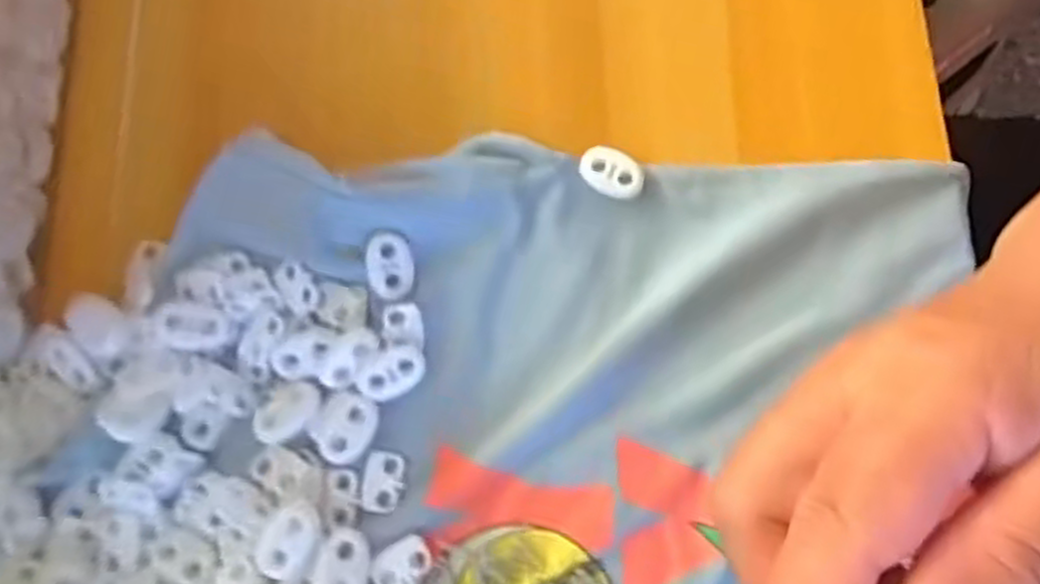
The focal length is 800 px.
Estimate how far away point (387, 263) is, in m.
0.264
